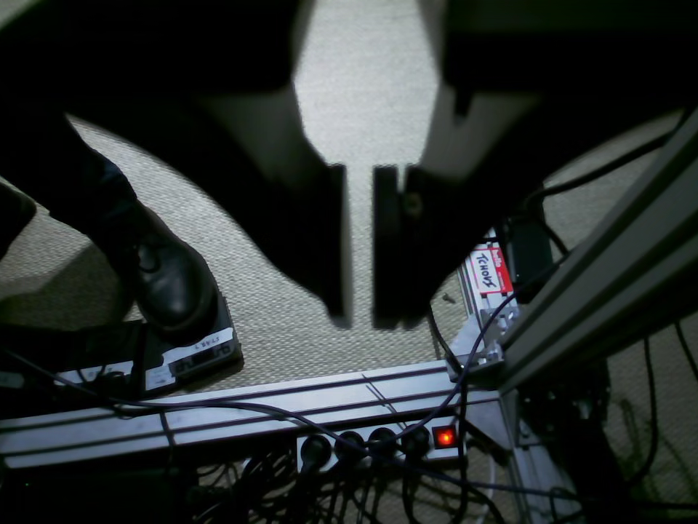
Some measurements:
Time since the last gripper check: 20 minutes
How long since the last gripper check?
20 minutes

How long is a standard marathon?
About 42.2 kilometres

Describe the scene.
The dark jaws of a gripper hang over a beige, carpet-like floor, with metal frame rails below and to the right. A person's foot is at the left, and many black cables run around the rails. Plugs fill a row of sockets near the bottom, beside a glowing red switch.

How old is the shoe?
I can't tell the shoe's age from the photo.

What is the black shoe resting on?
The shoe is resting on a dark pedal-like device on the floor.

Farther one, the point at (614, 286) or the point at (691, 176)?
the point at (614, 286)

